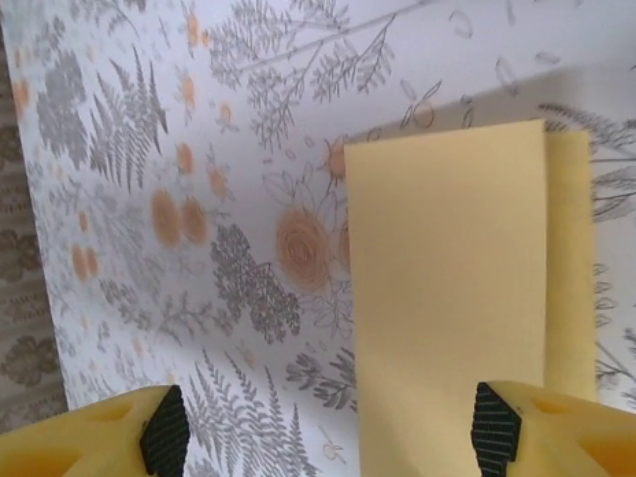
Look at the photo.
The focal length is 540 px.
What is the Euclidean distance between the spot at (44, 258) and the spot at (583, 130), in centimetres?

About 62.8cm, straight-line.

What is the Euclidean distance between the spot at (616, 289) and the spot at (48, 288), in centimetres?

About 63.6cm, straight-line.

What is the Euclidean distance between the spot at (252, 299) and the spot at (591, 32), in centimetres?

About 21.6cm, straight-line.

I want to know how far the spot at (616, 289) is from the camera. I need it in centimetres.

Roughly 15.5cm.

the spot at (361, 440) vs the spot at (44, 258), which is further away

It's the spot at (44, 258).

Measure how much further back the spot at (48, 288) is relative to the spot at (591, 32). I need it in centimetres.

About 49.8cm.

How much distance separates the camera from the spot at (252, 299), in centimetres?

The camera is 30.4cm from the spot at (252, 299).

